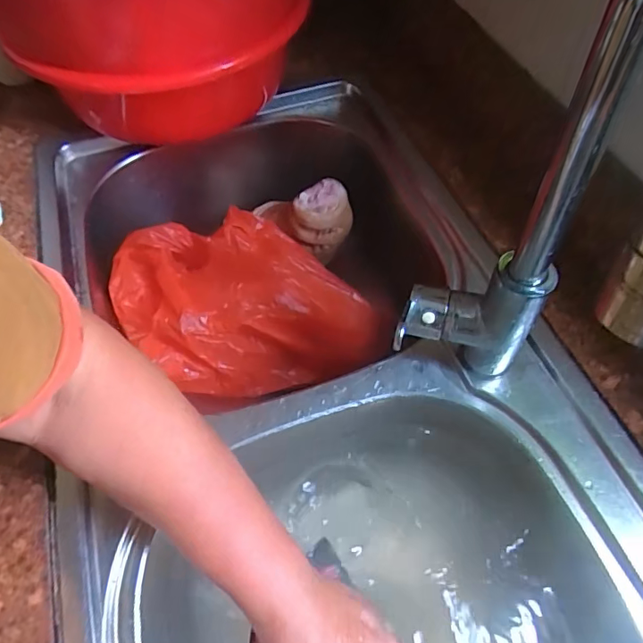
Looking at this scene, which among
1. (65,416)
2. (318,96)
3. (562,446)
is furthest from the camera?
(318,96)

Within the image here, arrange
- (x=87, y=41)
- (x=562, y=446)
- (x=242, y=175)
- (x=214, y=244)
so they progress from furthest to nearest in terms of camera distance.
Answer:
1. (x=242, y=175)
2. (x=214, y=244)
3. (x=87, y=41)
4. (x=562, y=446)

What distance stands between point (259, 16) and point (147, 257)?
0.269m

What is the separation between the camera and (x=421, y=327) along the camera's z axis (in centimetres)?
38.2

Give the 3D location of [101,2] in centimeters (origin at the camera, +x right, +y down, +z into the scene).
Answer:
(-17.2, -24.9, 38.9)

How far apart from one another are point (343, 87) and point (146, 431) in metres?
0.508

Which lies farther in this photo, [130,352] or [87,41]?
[87,41]

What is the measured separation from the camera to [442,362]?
1.414 feet

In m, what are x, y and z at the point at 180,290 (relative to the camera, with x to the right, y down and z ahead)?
(-0.142, -0.031, 0.503)

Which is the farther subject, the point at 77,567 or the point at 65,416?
the point at 77,567

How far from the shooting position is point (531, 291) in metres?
0.321

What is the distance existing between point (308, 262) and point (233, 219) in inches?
3.82

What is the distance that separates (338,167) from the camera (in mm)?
675

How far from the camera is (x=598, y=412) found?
388 millimetres

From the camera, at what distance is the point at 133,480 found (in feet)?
0.912

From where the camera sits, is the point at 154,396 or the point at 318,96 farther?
the point at 318,96

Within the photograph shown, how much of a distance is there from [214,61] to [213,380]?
12.05 inches

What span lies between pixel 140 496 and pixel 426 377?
0.793ft

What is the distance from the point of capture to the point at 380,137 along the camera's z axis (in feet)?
1.975

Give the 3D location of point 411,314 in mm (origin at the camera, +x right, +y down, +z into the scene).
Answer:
(68, -5, 378)

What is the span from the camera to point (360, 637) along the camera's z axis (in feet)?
1.129

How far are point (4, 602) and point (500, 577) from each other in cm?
34.9

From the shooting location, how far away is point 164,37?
411mm
